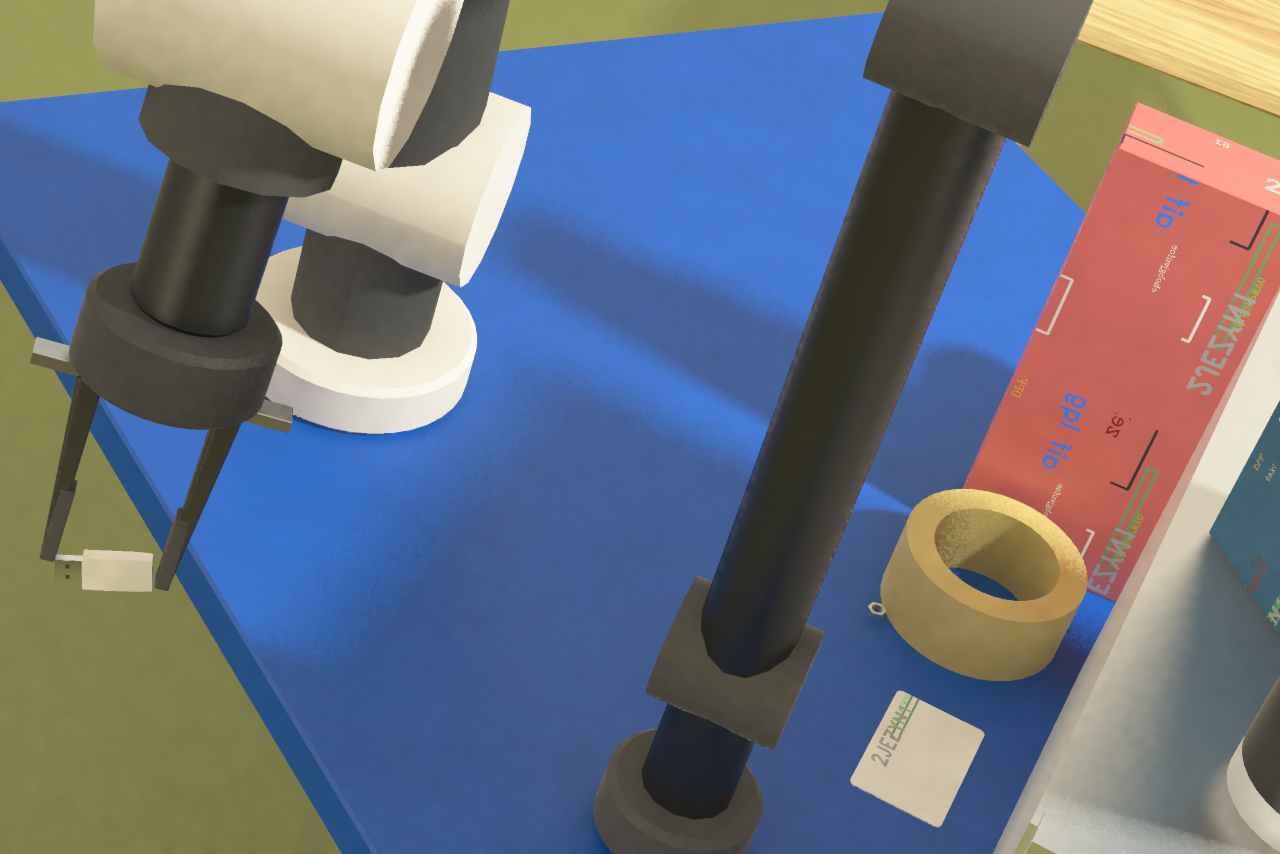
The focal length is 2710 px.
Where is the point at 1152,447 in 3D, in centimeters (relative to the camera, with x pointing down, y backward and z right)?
(1.2, -155.7, 29.5)

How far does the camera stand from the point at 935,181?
3.423 ft

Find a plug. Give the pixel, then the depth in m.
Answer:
[106, 570], 1.186 m

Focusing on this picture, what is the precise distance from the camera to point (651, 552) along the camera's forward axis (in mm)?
1550

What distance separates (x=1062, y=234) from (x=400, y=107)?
3.109 ft

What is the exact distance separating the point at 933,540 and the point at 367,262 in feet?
1.176

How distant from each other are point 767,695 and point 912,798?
0.668 ft

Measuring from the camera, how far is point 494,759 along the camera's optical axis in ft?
4.577

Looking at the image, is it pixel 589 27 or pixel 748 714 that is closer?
pixel 748 714

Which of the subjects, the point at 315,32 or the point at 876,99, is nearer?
the point at 315,32

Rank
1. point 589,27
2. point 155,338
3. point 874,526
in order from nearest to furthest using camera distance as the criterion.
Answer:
point 155,338 < point 874,526 < point 589,27

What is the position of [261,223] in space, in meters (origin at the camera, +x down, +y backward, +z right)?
(-0.082, -1.094, -0.153)

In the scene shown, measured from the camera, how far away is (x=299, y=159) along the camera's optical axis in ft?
3.497

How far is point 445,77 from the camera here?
141.7cm

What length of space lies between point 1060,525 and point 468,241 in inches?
15.76

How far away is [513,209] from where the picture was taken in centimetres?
177.2

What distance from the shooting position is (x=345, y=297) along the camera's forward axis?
1.533 metres

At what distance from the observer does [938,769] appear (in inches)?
58.05

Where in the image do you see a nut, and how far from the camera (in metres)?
[878, 612], 1.561 metres
